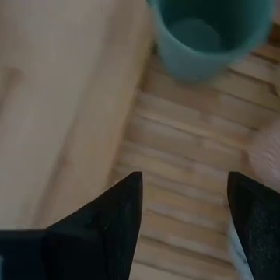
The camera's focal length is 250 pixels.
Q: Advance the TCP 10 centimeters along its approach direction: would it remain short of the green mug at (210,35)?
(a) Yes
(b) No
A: (a) Yes
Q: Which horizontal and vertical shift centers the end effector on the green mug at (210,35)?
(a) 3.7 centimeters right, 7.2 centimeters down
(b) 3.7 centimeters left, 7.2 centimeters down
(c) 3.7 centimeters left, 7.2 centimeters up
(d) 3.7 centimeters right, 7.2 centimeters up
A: (d) 3.7 centimeters right, 7.2 centimeters up
